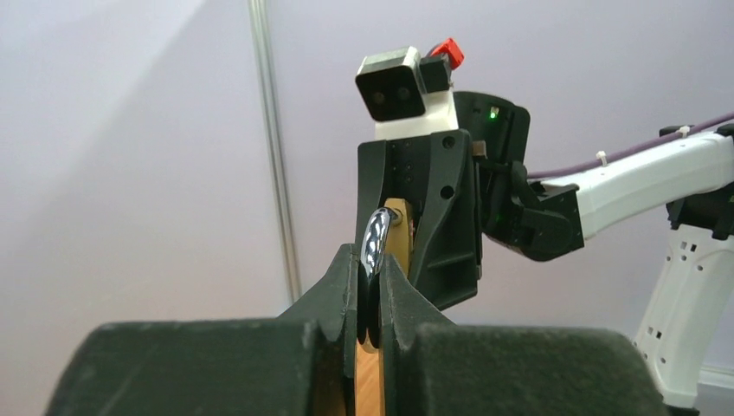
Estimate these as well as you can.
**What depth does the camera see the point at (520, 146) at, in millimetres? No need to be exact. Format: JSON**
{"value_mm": 305}

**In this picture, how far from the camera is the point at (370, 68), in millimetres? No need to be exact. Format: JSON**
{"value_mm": 238}

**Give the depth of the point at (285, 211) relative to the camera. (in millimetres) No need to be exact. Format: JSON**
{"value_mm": 996}

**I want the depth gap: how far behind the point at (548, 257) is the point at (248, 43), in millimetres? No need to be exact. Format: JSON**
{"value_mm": 548}

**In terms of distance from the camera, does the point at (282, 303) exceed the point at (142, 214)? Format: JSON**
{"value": true}

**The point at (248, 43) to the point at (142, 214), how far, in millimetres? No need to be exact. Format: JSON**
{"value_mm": 455}

